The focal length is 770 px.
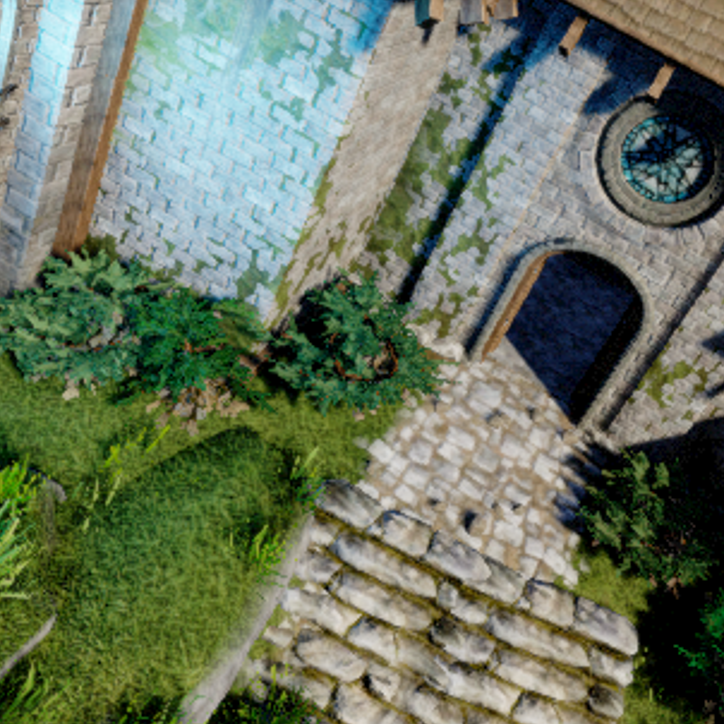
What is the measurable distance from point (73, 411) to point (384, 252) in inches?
204

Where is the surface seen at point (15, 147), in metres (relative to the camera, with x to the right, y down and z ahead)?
(-3.76, -2.46, 9.10)

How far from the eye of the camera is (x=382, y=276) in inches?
508

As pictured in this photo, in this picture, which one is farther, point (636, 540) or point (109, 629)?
point (636, 540)

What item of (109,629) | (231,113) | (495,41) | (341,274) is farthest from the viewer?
(341,274)

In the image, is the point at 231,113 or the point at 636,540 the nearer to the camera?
the point at 231,113

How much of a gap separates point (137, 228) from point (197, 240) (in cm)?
89

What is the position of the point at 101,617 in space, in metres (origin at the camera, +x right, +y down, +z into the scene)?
(-2.23, 2.19, 8.08)

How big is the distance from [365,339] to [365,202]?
2.12 meters

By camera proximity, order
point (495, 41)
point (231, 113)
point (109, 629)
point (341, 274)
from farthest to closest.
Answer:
point (341, 274) > point (495, 41) > point (231, 113) > point (109, 629)

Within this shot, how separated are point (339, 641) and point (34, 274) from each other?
5726mm

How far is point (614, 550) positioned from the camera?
11.0 meters

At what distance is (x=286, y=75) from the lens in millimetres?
8607

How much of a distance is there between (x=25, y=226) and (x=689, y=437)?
9736 mm

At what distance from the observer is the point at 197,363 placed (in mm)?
9781

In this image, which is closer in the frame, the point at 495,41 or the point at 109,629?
the point at 109,629

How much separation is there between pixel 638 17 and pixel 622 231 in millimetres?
3082

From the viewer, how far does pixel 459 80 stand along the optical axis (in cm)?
1072

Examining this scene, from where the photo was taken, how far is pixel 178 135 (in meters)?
9.61

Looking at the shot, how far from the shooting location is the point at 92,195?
10.5 metres

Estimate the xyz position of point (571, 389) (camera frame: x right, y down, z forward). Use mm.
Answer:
(3672, 451, 13183)

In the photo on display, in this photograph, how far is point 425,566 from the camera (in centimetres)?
1028

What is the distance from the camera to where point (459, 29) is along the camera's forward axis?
1028 cm
